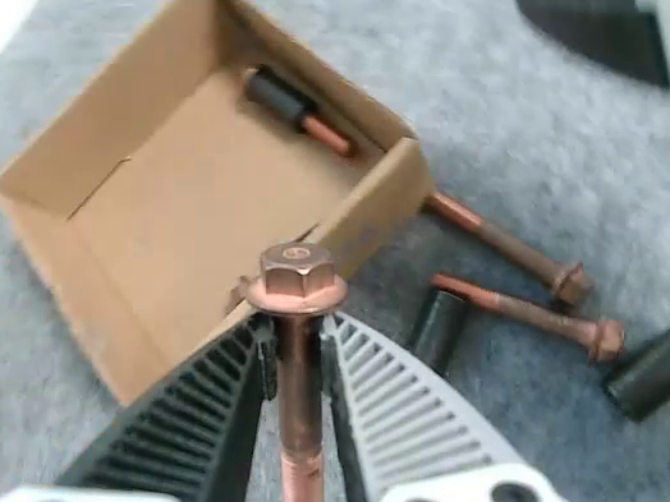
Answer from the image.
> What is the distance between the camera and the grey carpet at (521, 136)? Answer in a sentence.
The grey carpet at (521, 136) sits 0.26 m from the camera.
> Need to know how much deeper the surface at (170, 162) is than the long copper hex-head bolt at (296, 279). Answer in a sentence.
The depth gap between the long copper hex-head bolt at (296, 279) and the farther surface at (170, 162) is 0.21 m.
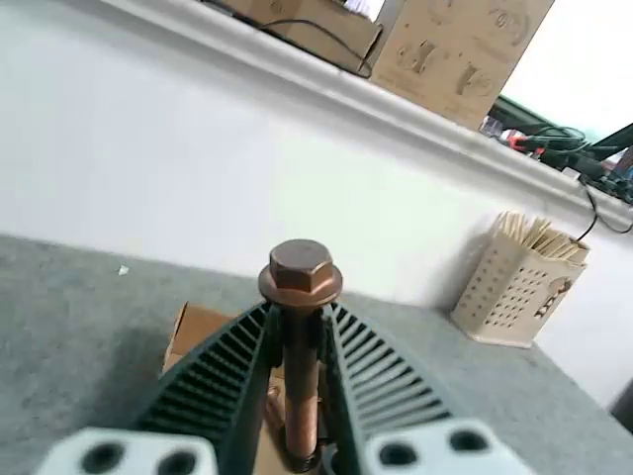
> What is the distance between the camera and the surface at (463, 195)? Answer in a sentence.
The surface at (463, 195) sits 0.61 m from the camera.
